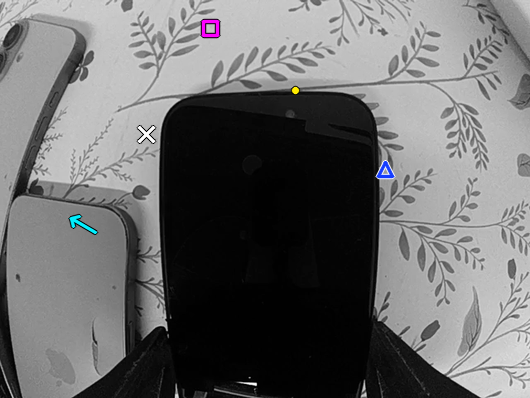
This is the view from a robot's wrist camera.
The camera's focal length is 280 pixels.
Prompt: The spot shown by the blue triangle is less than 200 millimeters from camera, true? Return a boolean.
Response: True

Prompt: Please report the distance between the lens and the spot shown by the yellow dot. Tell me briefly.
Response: 96 millimeters or so.

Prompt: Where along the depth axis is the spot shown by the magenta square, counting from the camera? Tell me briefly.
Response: Close to 98 millimeters.

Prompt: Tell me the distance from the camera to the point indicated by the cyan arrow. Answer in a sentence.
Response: It's about 91 millimeters away.

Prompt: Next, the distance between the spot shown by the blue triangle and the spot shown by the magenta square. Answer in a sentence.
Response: My estimate is 87 millimeters.

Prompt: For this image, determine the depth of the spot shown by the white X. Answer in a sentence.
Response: The depth is 98 millimeters.

